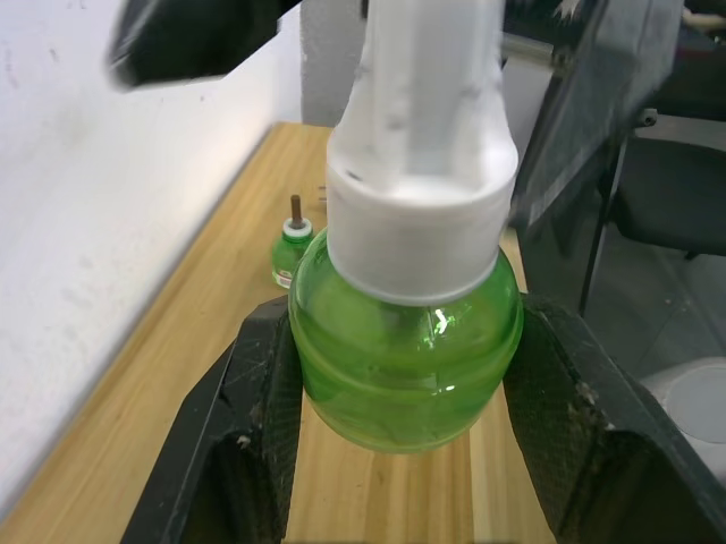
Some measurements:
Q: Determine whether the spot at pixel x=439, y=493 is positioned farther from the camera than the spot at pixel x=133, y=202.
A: Nope.
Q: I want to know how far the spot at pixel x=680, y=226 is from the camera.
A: 88.1 cm.
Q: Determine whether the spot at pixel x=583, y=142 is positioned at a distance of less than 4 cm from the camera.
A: Nope.
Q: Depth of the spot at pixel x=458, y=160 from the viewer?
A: 5.6 cm.
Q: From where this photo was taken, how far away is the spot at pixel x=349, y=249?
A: 6.4 cm.
